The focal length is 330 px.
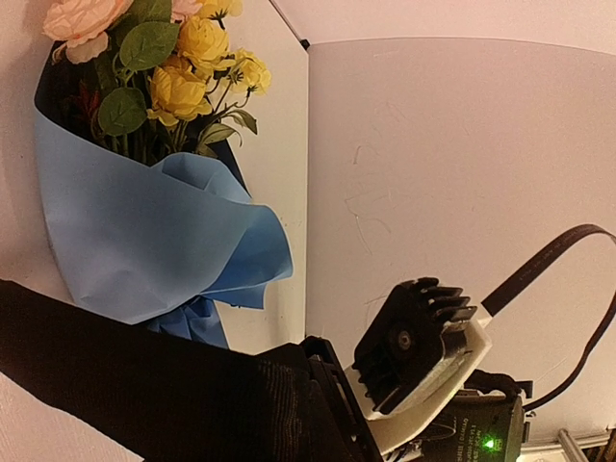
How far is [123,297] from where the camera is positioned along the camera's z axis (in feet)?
0.57

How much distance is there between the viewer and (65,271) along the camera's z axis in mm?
153

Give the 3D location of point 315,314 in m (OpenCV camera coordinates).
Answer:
(0.038, 0.217, 0.779)

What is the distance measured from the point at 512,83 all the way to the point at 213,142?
0.71 meters

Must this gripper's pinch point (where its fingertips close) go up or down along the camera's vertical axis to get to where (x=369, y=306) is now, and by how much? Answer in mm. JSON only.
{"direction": "down", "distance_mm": 139}

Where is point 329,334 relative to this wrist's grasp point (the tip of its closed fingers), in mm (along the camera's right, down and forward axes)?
(73, 215, 676)

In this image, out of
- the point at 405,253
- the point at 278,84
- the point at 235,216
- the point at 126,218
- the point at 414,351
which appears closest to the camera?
the point at 414,351

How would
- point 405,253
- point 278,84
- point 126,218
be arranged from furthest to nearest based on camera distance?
point 405,253 > point 278,84 > point 126,218

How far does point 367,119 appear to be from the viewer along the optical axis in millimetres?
731

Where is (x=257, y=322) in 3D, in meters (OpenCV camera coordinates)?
(-0.068, 0.156, 0.506)

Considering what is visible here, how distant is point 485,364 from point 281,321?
0.49m

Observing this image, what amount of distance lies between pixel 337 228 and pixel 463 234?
0.29 metres

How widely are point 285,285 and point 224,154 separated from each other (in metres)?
0.35

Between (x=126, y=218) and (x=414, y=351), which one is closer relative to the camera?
(x=414, y=351)

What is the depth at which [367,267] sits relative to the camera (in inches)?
29.13

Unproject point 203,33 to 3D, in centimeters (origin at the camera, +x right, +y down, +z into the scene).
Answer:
(-7.6, -15.2, 22.2)

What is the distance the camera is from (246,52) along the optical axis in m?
0.34

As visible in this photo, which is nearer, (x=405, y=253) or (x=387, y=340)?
(x=387, y=340)

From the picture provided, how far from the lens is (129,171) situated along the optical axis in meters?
0.14

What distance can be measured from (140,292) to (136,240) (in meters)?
0.04

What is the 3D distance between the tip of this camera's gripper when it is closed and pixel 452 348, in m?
0.05

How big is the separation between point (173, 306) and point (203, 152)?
0.17 metres

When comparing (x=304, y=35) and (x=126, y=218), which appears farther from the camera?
(x=304, y=35)

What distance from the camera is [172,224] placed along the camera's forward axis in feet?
0.56

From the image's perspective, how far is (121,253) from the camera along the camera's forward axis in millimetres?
164

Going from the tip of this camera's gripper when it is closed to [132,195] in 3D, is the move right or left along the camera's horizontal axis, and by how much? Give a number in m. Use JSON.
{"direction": "left", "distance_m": 0.085}

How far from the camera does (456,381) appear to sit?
0.10 m
